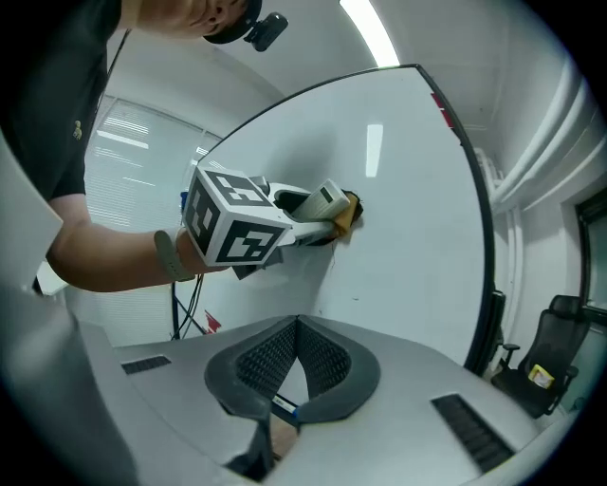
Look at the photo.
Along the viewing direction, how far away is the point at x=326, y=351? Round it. Roughly 7 cm.
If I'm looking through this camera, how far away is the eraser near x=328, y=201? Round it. Roughly 21 cm.
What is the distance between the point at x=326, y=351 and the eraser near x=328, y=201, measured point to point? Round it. Roughly 19 cm.
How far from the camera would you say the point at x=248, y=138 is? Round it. Roughly 45 cm.
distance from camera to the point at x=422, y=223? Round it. Roughly 17 cm.
